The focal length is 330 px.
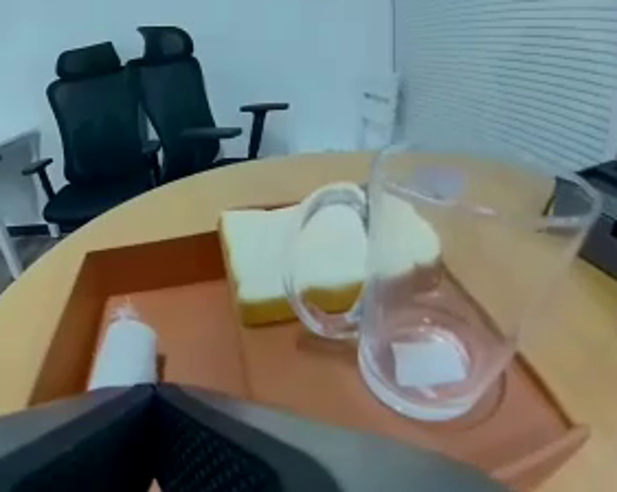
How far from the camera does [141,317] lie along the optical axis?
0.261 meters

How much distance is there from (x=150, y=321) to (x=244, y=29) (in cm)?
166.5

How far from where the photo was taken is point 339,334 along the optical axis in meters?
0.170

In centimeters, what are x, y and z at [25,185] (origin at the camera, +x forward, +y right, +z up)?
(151.8, -172.3, 38.0)

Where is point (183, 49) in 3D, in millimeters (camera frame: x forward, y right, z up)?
(1323, -516, 928)

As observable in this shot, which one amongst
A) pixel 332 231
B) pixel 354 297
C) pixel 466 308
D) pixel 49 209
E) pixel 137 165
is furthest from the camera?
pixel 137 165

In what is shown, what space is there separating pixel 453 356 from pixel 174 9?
5.966 ft

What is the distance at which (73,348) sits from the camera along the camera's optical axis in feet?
0.624

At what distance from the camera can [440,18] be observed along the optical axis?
1117 mm

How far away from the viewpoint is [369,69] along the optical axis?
5.514 ft

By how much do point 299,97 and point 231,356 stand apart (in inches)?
66.51

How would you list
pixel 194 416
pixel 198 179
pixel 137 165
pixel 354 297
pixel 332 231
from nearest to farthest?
pixel 194 416 < pixel 354 297 < pixel 332 231 < pixel 198 179 < pixel 137 165

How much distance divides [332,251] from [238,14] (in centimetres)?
168.4

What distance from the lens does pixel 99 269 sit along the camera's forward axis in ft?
0.863

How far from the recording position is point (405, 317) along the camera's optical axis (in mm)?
174

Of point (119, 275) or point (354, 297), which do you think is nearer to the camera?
point (354, 297)

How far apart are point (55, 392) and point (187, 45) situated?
1626mm

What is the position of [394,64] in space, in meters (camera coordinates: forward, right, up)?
(1.514, 0.444, 0.814)

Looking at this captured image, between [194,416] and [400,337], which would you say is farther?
[400,337]

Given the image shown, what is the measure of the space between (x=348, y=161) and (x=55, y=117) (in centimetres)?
153.1

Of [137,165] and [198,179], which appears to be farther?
[137,165]

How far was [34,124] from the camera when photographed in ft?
4.515

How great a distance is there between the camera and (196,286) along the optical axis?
0.303 meters
